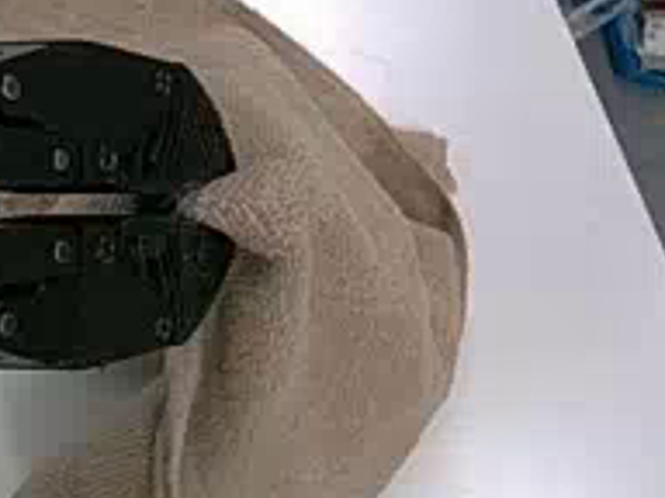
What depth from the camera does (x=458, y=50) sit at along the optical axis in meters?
0.518

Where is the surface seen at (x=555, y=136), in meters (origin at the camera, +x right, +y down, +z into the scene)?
(0.169, -0.086, 0.547)

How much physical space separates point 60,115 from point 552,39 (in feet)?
1.678

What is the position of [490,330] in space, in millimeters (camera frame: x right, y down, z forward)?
(98, 51, 460)

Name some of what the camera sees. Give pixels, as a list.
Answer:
- towel (327, 312)

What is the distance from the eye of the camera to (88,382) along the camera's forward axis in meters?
0.338

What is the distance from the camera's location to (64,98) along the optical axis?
14.7 centimetres

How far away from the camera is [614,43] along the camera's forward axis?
2.019 m

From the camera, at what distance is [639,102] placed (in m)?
2.094

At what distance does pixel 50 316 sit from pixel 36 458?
196mm

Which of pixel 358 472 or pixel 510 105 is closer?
pixel 358 472

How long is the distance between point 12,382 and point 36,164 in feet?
0.672

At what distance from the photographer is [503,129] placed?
1.702ft

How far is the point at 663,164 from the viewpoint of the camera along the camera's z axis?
6.795ft

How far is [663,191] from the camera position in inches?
79.92

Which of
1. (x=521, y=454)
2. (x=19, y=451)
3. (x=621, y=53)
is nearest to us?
(x=19, y=451)

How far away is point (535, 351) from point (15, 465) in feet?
0.962

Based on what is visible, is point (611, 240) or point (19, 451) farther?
point (611, 240)
